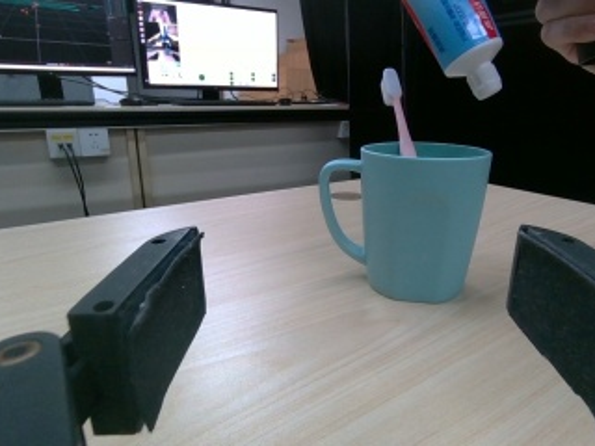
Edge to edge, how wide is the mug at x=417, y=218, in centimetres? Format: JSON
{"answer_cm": 10.7}
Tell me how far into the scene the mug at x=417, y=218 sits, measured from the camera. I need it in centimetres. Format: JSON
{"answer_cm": 25.3}
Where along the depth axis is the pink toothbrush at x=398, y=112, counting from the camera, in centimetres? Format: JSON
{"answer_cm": 31.9}
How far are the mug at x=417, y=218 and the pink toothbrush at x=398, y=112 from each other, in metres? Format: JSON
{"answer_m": 0.107}
